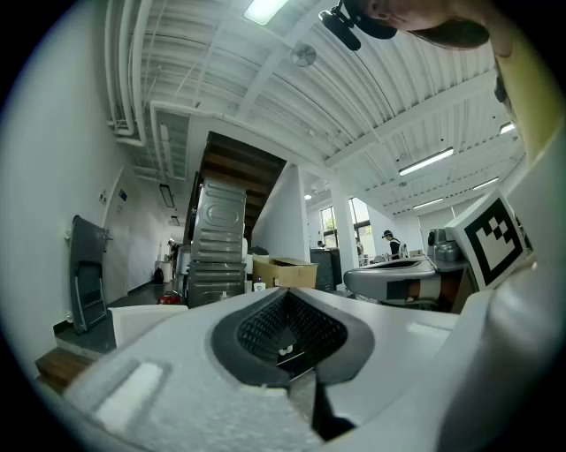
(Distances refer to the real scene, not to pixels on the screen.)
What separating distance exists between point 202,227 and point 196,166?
1426mm

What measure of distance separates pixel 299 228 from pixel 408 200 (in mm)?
4924

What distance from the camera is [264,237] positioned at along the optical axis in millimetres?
2577

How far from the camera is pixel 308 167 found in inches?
82.75

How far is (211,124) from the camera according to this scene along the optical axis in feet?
4.028

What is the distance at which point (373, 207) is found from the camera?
379.6 cm

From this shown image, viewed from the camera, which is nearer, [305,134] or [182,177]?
[305,134]

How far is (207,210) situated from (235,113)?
123.2 cm

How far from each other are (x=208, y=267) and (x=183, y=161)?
215.1 centimetres

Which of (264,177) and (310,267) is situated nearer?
(310,267)

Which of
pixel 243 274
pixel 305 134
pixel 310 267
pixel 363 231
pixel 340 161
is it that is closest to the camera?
pixel 243 274

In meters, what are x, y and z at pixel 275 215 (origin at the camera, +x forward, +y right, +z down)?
(2.363, -0.156, -0.143)

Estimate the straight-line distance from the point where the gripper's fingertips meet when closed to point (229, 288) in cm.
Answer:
125.5

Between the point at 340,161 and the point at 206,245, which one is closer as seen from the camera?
the point at 206,245

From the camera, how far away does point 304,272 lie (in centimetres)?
131.0

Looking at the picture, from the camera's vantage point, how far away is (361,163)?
2.334 meters

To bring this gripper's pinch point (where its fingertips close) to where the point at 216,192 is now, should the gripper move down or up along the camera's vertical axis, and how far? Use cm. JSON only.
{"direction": "up", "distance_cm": 37.6}

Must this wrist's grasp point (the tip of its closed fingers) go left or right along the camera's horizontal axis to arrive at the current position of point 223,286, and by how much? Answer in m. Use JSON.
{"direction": "left", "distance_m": 0.562}

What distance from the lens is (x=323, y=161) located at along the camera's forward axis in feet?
7.137

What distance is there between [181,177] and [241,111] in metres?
1.754

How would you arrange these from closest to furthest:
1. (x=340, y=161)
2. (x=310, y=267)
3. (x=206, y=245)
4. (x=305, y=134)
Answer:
(x=206, y=245)
(x=310, y=267)
(x=305, y=134)
(x=340, y=161)

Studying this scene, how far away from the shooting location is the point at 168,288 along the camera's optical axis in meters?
2.600

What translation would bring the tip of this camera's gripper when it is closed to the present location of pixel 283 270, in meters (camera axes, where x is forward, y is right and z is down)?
(1.071, -0.015, 0.377)

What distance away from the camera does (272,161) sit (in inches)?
80.85

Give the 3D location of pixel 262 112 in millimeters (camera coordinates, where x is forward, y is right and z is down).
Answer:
(1359, -273, -1385)

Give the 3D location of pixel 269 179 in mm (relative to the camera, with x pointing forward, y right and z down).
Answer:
(2236, -259, -768)

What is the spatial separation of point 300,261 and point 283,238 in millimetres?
568
